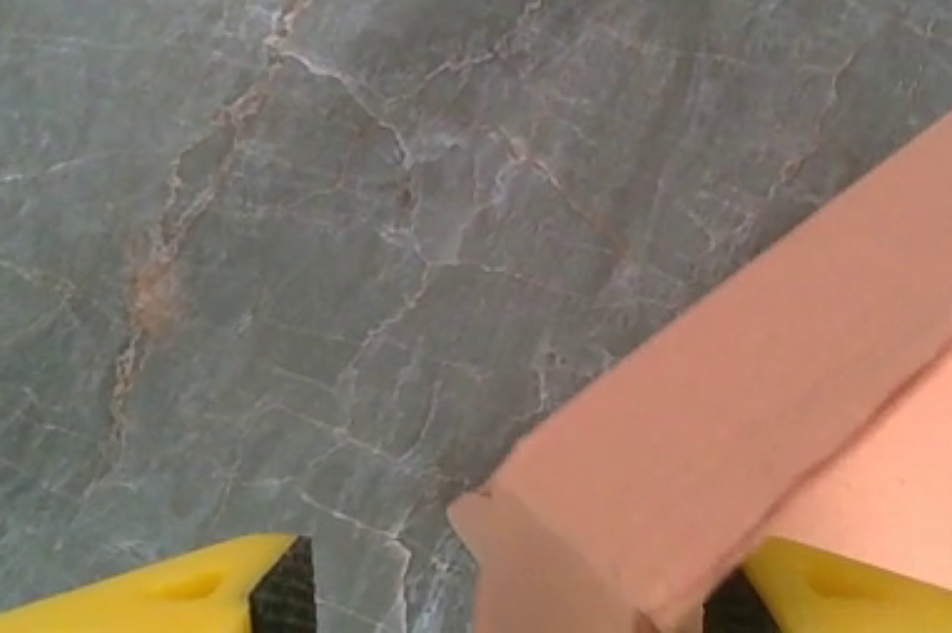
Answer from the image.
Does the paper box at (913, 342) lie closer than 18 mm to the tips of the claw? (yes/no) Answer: no
